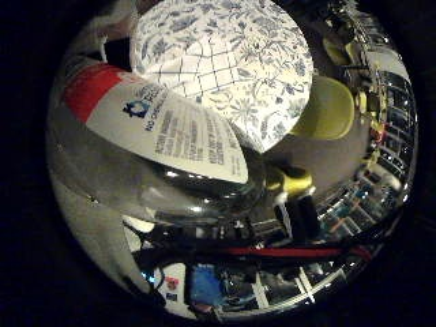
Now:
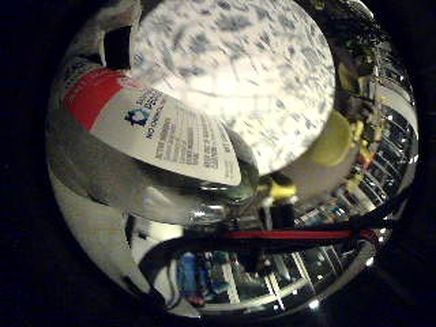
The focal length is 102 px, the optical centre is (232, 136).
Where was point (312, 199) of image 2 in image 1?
[334, 188]
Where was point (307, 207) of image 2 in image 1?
[330, 198]
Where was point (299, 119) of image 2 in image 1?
[274, 84]
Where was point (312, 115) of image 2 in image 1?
[290, 78]
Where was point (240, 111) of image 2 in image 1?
[202, 89]
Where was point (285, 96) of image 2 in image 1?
[247, 64]
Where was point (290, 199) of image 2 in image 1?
[308, 191]
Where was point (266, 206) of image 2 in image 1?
[281, 203]
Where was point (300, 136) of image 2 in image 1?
[284, 104]
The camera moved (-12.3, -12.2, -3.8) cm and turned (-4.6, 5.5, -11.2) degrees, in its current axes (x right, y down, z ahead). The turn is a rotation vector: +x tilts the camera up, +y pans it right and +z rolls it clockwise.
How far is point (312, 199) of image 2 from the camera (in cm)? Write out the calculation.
Same point in image 1: (334, 188)
Lens distortion: too large to triangulate
Depth by eye ≈ 222.1 cm
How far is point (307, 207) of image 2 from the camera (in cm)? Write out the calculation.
Same point in image 1: (330, 198)
Lens distortion: too large to triangulate
Depth by eye ≈ 219.4 cm
